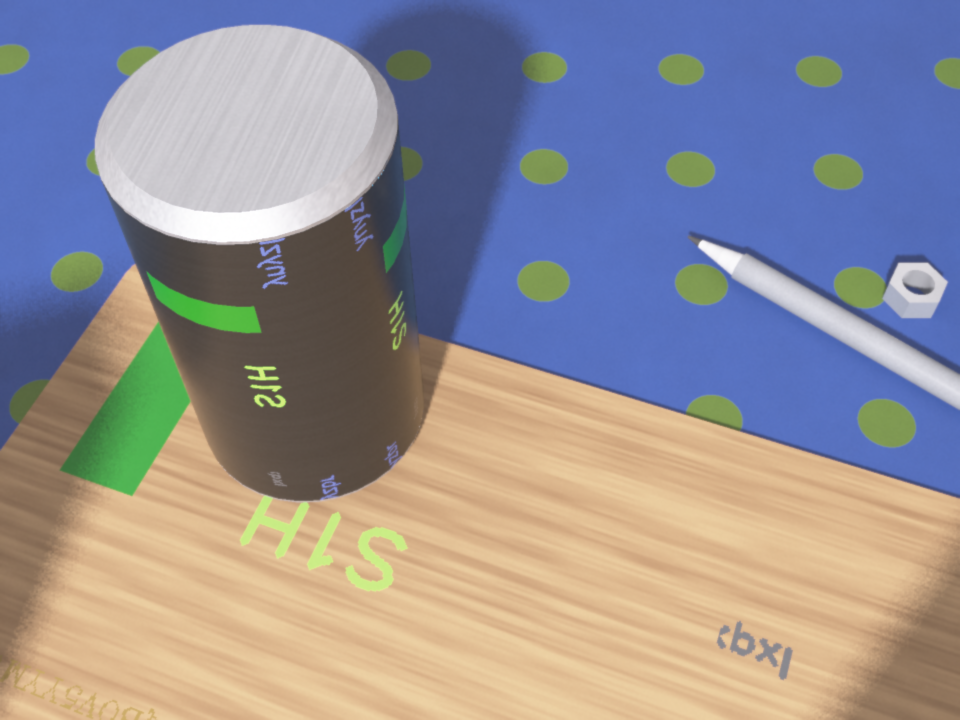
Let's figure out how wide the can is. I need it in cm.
6
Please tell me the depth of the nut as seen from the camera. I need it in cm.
37
